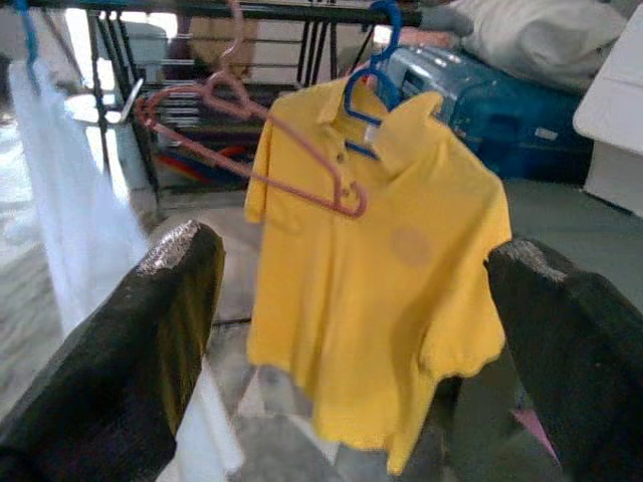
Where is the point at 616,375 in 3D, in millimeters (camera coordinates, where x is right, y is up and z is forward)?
(46, -22, 63)

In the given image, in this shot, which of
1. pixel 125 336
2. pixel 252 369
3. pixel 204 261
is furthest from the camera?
pixel 252 369

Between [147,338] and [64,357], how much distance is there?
0.039ft

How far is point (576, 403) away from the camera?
71mm

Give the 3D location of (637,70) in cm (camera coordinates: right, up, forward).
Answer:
(44.7, 22.9, 57.2)

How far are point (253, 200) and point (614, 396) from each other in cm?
56.7

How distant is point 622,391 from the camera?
0.062m

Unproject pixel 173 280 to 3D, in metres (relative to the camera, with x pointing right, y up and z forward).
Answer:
(-0.026, -0.009, 0.072)

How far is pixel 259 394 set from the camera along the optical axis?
96.1cm

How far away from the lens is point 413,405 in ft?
1.846

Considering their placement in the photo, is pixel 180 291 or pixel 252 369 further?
pixel 252 369

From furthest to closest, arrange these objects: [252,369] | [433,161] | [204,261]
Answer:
1. [252,369]
2. [433,161]
3. [204,261]

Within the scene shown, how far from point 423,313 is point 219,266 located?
433mm

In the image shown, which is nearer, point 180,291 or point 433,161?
point 180,291

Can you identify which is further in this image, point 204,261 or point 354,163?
point 354,163

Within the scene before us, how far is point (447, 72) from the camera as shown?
819mm

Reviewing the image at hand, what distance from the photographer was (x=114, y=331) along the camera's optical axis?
62 mm

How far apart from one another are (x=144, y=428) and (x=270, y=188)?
0.511 metres

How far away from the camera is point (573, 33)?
747mm

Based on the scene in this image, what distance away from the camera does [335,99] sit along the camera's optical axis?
46.5cm

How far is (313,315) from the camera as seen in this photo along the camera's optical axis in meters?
0.602

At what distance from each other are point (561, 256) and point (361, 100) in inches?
16.85

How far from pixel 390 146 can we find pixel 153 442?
0.408m
